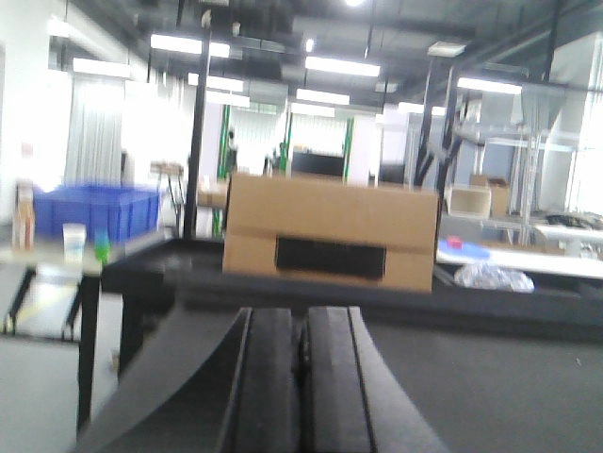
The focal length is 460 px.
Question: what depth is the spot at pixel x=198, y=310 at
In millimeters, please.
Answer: Roughly 952 mm.

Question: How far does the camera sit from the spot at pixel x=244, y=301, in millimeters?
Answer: It's about 957 mm away.

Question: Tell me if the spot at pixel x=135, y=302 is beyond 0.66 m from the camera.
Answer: yep

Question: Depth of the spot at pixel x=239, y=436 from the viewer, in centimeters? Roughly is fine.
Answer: Estimated at 7 cm.

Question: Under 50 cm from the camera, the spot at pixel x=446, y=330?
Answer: nope

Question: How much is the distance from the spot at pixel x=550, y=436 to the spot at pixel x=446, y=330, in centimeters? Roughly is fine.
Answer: It comes to 38 cm.

